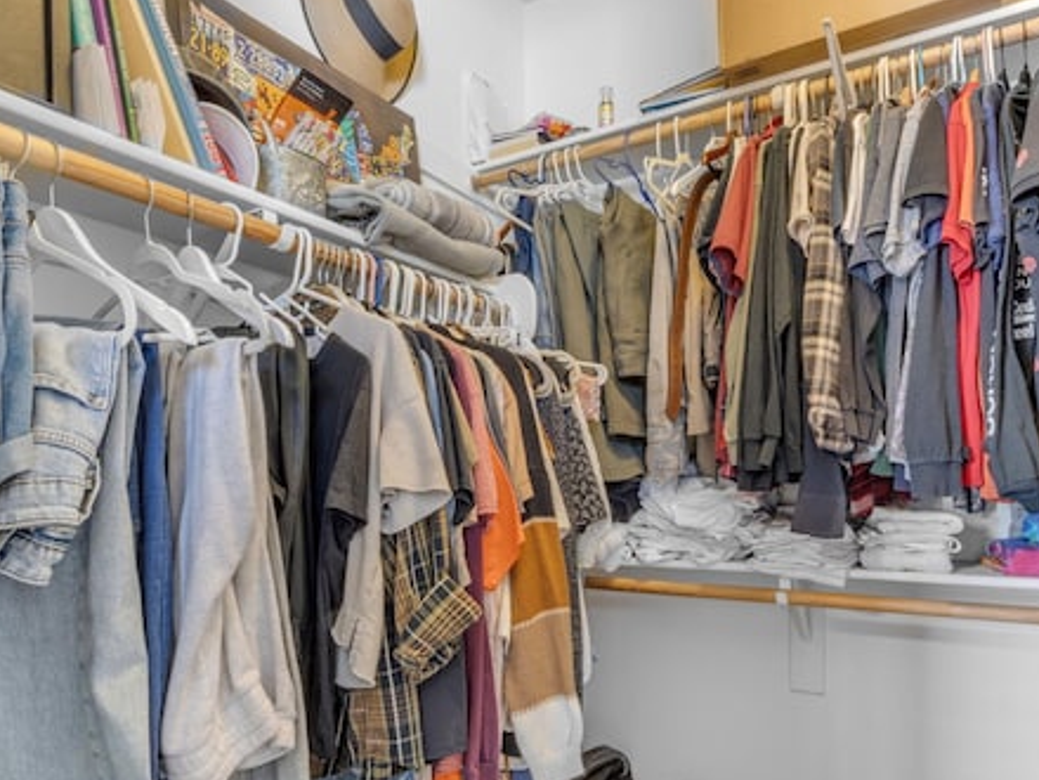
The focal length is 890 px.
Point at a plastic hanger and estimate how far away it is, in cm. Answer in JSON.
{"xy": [67, 254], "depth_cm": 111.1}
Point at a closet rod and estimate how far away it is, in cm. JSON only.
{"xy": [870, 603], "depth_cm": 184.6}
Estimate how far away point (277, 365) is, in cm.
122.6
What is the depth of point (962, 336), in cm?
161.8
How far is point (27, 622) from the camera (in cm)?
104.5
